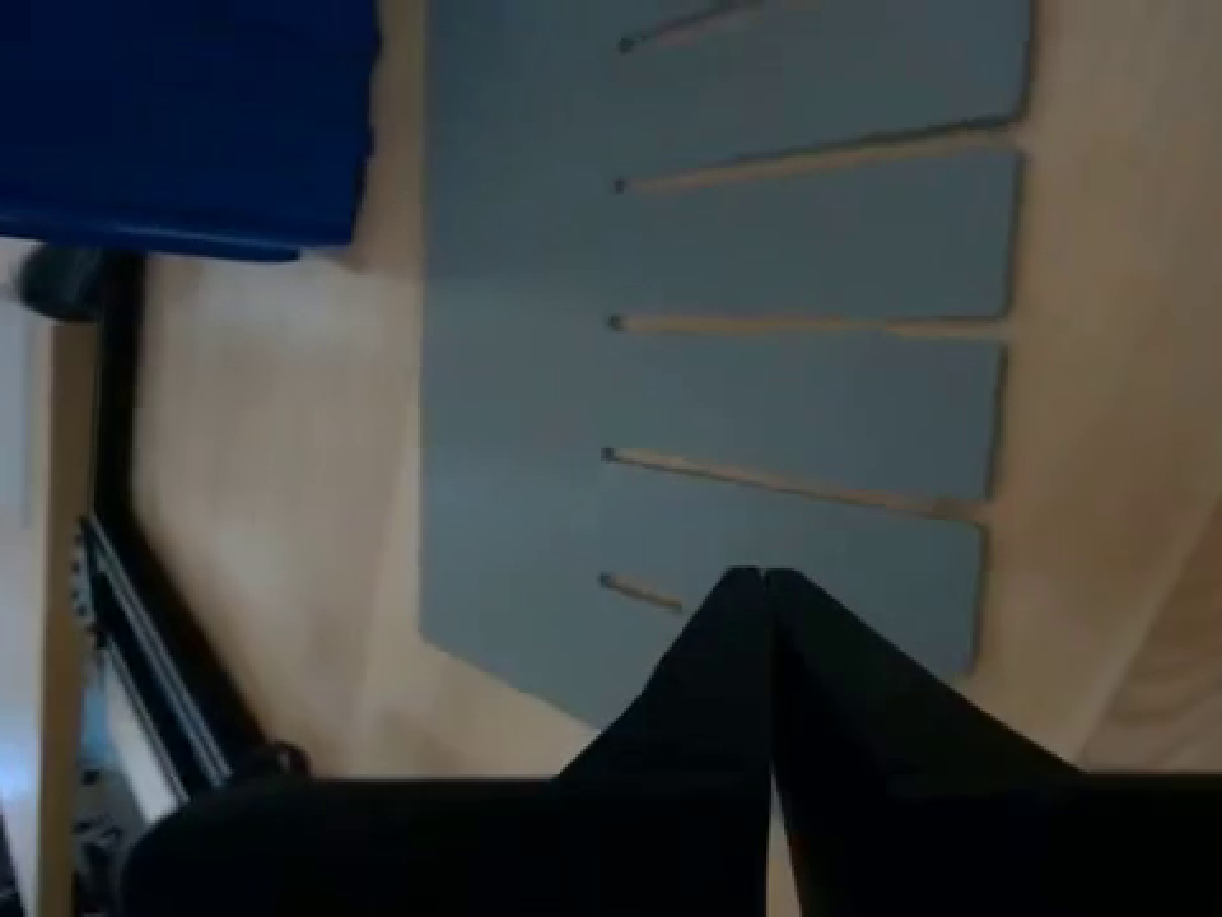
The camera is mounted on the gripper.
the grey divider at pixel (861, 408) depth ... 16 centimeters
width across the grey divider at pixel (861, 408) ... 3 centimeters
